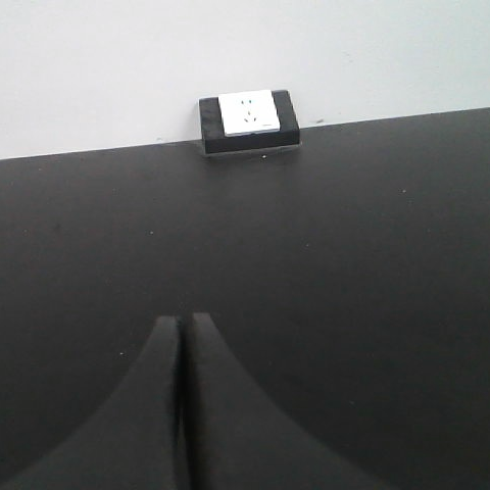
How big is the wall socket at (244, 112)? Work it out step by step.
Real size ≈ 8.6 cm
Endpoints: (222, 115), (276, 109)
Size in the image = √((276 - 222)² + (115 - 109)²) = 54 px
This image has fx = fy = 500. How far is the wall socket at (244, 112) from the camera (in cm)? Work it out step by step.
Depth = focal length × real size / size in the image = 500 × 8.6 / 54 = 79.6 cm
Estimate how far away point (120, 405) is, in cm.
7.9
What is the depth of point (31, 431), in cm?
31.2
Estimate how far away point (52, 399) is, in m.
0.334
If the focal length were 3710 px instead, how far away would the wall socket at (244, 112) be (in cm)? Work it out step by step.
Depth = focal length × real size / size in the image = 3710 × 8.6 / 54 = 590.9 cm
